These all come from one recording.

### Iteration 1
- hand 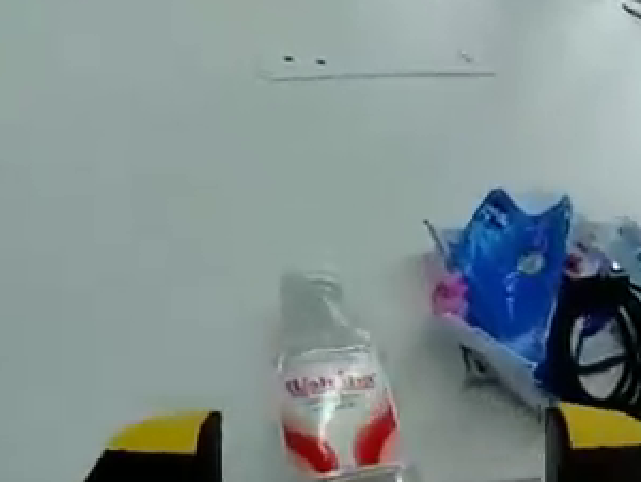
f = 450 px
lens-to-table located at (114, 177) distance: 12 inches.

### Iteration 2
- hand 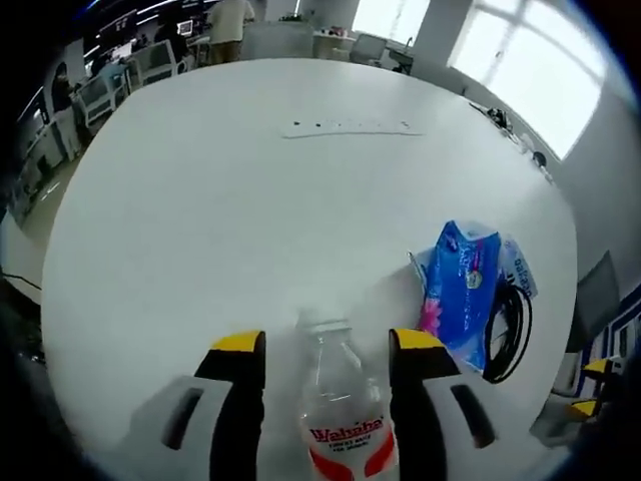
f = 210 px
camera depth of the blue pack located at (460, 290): 6 inches.
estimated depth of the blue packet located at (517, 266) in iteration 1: 10 inches.
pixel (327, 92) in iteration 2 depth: 16 inches.

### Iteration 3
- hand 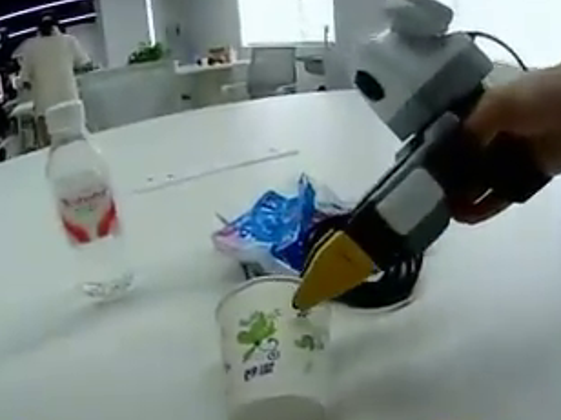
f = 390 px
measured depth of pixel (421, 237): 8 inches.
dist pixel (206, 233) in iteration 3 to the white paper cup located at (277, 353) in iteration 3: 10 inches.

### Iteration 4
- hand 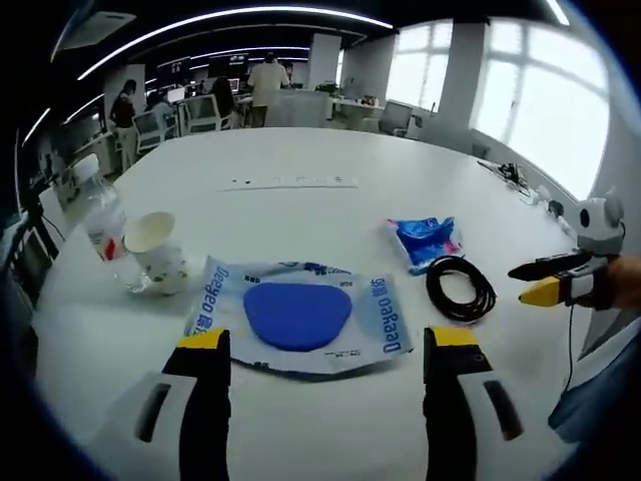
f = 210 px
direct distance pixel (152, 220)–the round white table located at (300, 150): 20 inches.
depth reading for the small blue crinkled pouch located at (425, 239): 12 inches.
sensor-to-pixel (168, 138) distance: 77 inches.
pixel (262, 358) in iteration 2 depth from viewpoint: 3 inches.

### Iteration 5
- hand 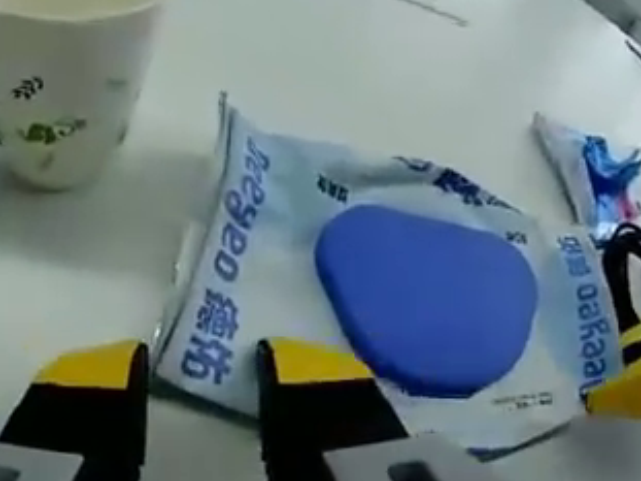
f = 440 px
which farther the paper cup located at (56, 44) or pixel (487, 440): Pixel (487, 440).
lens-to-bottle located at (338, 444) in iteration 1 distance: 7 inches.
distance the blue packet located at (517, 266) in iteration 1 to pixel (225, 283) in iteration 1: 7 inches.

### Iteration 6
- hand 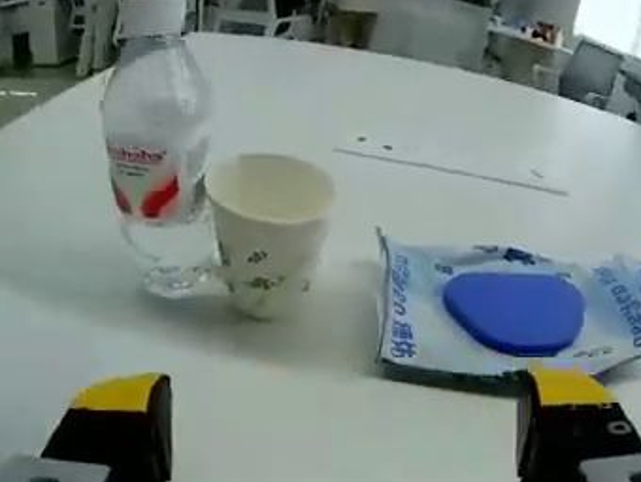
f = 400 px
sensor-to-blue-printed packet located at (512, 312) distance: 9 inches.
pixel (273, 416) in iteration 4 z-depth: 5 inches.
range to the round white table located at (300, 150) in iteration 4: 24 inches.
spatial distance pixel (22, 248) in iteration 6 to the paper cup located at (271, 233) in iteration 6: 9 inches.
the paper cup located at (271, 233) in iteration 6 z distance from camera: 7 inches.
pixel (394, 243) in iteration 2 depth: 8 inches.
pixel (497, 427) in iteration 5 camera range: 6 inches.
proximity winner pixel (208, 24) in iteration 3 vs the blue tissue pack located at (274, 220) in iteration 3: The blue tissue pack located at (274, 220) in iteration 3.
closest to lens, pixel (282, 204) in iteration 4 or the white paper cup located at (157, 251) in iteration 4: The white paper cup located at (157, 251) in iteration 4.
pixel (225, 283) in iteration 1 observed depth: 11 inches.
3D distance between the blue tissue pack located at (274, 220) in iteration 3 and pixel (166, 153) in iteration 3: 18 inches.
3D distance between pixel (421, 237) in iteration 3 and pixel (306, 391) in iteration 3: 4 inches.
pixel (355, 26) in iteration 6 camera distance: 96 inches.
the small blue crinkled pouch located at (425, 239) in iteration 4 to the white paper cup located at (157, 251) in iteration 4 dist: 14 inches.
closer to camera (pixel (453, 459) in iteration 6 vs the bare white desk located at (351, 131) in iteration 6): Pixel (453, 459) in iteration 6.
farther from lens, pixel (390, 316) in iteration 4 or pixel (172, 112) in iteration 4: Pixel (172, 112) in iteration 4.
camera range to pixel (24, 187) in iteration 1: 11 inches.
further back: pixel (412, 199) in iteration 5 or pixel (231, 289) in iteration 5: Pixel (412, 199) in iteration 5.
